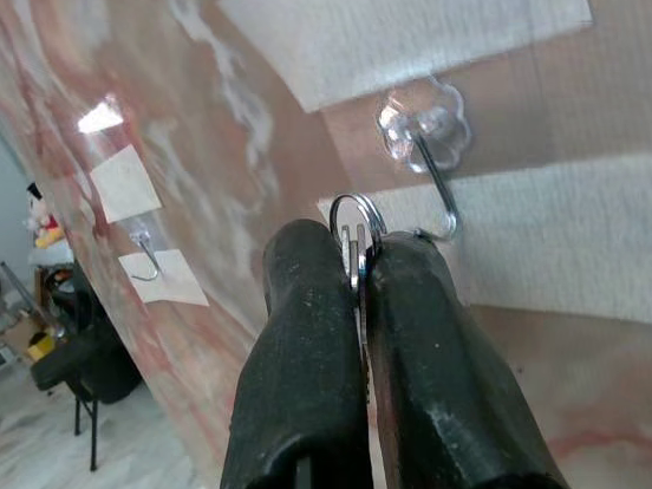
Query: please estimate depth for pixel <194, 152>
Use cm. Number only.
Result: 19.1
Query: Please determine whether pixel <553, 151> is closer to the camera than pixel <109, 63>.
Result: yep
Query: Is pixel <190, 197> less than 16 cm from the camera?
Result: nope
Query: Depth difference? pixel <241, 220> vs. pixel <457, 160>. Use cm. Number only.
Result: 8.2
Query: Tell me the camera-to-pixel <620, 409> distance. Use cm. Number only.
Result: 10.9
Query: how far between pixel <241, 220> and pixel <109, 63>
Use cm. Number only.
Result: 9.7
